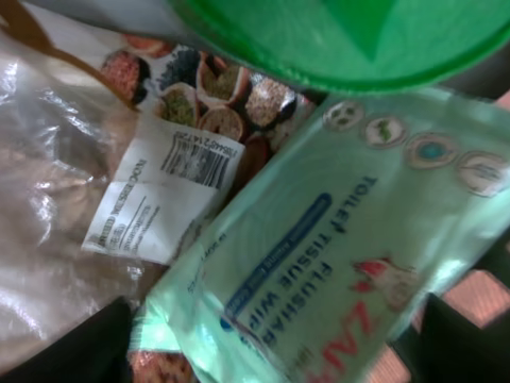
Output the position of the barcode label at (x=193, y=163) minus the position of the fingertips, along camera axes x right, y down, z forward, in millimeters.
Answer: (-22, -43, 14)
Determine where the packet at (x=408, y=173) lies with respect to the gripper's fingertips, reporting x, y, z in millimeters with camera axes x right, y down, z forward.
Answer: (40, -39, -1)
